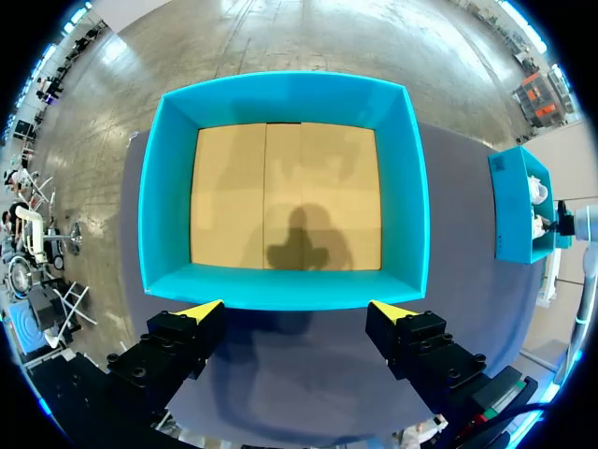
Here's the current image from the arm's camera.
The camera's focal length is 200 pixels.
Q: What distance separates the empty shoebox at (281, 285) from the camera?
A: approx. 26.0 centimeters
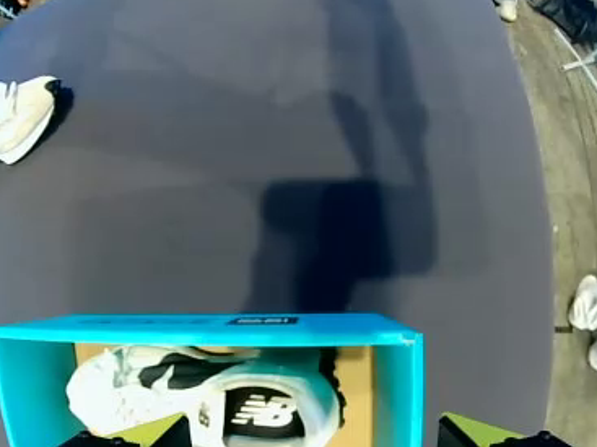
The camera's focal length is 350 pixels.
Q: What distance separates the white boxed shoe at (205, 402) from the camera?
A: approx. 23.3 centimeters
